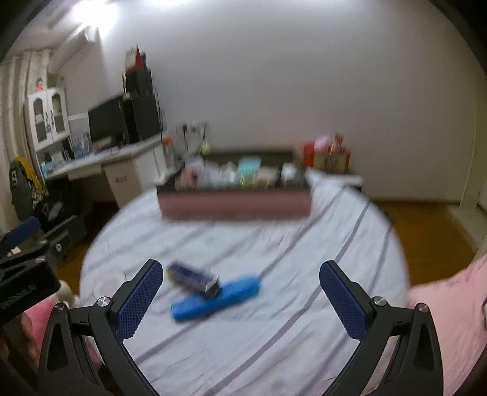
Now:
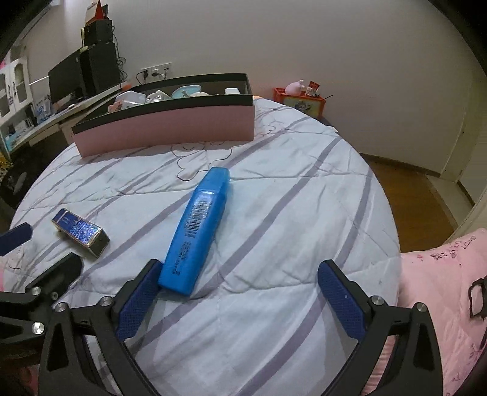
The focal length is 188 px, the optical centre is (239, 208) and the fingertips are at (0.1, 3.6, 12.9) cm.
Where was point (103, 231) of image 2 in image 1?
[218, 279]
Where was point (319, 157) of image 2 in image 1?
[354, 227]
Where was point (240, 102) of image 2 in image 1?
[302, 192]
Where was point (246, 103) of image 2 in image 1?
[306, 193]
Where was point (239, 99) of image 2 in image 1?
[302, 190]
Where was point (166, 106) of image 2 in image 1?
[247, 190]
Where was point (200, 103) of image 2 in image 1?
[273, 191]
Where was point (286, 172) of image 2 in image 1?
[335, 241]
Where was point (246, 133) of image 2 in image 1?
[305, 212]
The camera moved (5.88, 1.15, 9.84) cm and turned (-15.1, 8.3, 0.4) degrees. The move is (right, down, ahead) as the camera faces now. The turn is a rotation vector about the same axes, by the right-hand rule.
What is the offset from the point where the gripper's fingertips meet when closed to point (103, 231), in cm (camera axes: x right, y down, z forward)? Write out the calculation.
Match in image 1: (218, 279)
Lens distortion: too large to triangulate
Estimated depth ≈ 11.2 cm
Right of the camera ≈ -10.1 cm
Down from the camera ≈ 1.7 cm
From the fingertips = (right, down, depth) - fingertips = (-10.1, 1.7, 11.2) - (0.1, 3.6, 12.9) = (-10.2, -1.9, -1.7) cm
Would closing now pinch that exact spot? no
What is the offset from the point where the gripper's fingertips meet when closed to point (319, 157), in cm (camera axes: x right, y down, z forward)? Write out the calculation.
Match in image 1: (354, 227)
Lens distortion: too large to triangulate
Estimated depth ≈ 18.9 cm
Right of the camera ≈ 8.8 cm
Down from the camera ≈ -5.7 cm
From the fingertips = (right, down, depth) - fingertips = (8.8, -5.7, 18.9) - (0.1, 3.6, 12.9) = (8.7, -9.3, 6.0) cm
Would closing now pinch that exact spot? no
